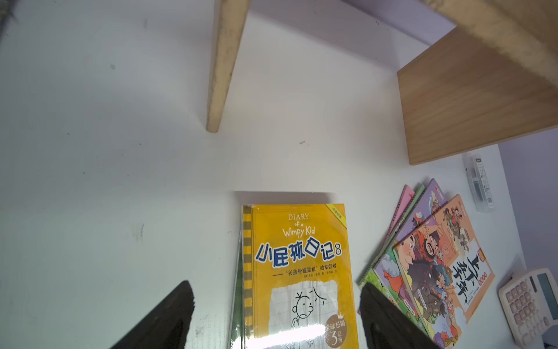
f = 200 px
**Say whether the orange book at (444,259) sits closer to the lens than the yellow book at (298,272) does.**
No

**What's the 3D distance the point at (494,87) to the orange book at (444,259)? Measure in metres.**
0.277m

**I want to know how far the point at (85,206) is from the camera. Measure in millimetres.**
195mm

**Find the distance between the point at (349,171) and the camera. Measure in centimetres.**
33.1cm

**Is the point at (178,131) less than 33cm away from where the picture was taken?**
Yes

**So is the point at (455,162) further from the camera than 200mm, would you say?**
Yes

